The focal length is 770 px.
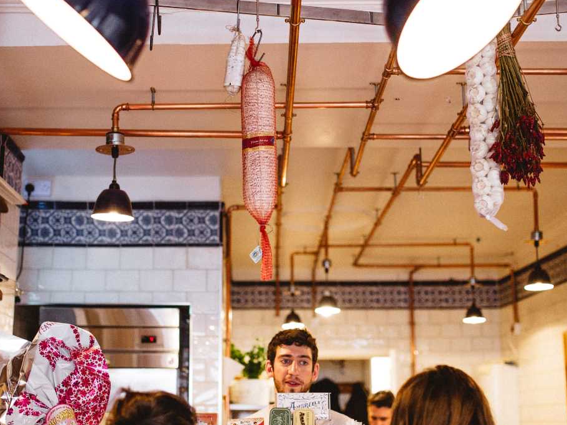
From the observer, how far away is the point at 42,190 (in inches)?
292

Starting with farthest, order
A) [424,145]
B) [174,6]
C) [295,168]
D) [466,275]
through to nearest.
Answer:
[466,275] > [295,168] > [424,145] > [174,6]

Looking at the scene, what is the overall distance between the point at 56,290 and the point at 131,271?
0.71 meters

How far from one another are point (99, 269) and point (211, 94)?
112 inches

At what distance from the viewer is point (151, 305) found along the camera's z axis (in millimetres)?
7121

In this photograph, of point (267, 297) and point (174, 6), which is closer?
point (174, 6)

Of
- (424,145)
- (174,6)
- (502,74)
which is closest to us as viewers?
(502,74)

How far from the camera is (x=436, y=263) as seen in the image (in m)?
11.6

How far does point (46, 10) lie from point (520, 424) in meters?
10.0

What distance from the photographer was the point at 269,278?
397 centimetres

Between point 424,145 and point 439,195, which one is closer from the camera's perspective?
point 424,145

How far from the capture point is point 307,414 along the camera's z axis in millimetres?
3299

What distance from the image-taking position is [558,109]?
526cm

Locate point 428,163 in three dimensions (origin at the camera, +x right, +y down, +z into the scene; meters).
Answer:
(1.21, -0.40, 6.44)

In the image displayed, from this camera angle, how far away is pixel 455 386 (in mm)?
2320

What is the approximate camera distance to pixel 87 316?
279 inches

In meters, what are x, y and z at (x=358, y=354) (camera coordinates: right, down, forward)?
(1.14, 2.17, 11.69)

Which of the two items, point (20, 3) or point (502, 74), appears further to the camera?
point (20, 3)

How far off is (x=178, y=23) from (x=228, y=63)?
1.06 meters

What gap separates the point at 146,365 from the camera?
7.01 m

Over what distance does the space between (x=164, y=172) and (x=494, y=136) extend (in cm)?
465

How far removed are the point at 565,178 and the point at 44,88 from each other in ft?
16.4

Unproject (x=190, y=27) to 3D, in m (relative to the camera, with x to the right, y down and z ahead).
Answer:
(-0.52, -1.02, 4.29)
